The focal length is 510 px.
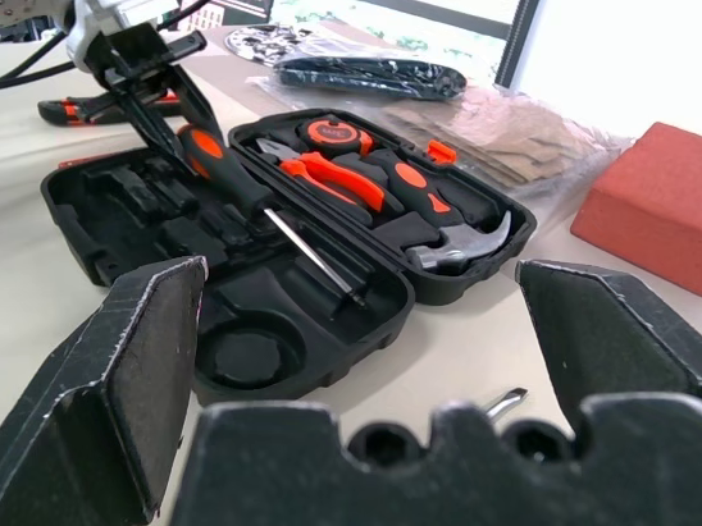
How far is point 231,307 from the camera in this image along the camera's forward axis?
272mm

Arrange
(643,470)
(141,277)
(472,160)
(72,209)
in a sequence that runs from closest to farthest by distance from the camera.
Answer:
(643,470) → (141,277) → (72,209) → (472,160)

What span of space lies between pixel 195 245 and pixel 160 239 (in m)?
0.03

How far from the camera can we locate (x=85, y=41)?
316mm

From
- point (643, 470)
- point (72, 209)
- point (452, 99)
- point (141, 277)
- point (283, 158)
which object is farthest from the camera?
point (452, 99)

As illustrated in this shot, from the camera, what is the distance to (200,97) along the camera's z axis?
358 millimetres

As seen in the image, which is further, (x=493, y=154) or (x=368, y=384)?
(x=493, y=154)

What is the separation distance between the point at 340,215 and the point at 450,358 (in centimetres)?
12.1

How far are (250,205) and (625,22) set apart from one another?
752 millimetres

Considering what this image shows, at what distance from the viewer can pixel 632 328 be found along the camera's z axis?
0.223ft

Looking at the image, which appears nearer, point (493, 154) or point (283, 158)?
point (283, 158)

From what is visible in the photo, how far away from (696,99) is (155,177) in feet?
2.57

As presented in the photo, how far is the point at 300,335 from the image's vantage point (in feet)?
0.85

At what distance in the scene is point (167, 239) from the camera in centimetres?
31.1

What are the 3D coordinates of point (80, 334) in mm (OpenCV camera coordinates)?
(-35, 9, 64)

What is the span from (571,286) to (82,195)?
352mm

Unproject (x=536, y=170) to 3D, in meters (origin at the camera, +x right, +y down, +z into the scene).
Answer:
(0.170, -0.085, 0.470)

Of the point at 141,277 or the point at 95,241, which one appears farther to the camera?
the point at 95,241

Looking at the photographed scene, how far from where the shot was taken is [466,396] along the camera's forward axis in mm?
277

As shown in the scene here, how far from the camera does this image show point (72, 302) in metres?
0.28

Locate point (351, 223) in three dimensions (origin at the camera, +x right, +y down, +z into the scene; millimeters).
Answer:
(0, -27, 340)

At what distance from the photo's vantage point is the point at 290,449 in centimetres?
4.7

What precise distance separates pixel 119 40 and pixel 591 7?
787 millimetres
